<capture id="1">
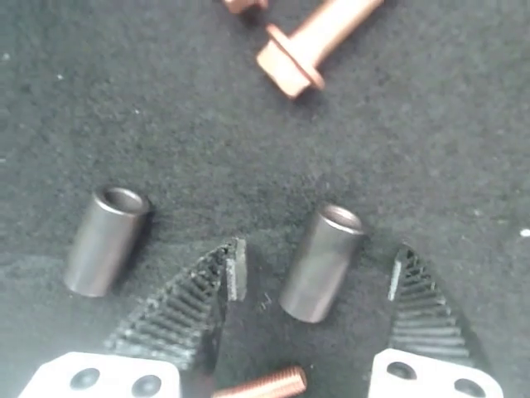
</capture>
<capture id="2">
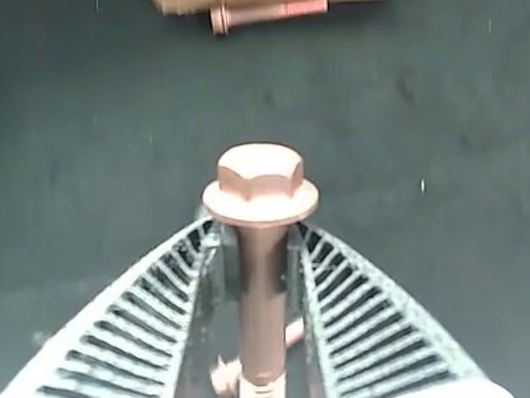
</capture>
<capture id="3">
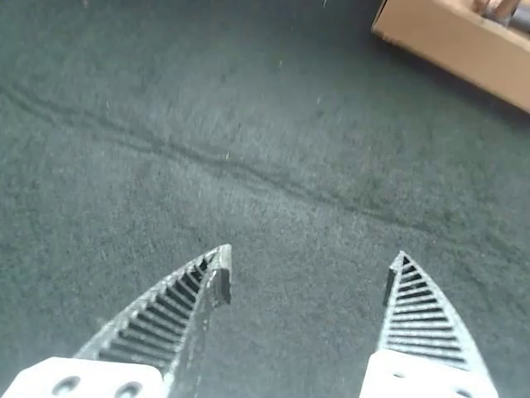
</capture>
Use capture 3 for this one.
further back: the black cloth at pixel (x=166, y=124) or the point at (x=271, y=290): black cloth at pixel (x=166, y=124)
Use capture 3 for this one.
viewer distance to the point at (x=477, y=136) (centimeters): 27
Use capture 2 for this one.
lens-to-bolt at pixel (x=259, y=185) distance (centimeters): 12
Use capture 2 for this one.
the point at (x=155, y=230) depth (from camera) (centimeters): 40
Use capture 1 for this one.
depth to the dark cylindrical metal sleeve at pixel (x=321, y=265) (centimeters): 12
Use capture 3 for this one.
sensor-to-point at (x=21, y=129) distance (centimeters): 23
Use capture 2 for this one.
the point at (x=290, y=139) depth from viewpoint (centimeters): 40
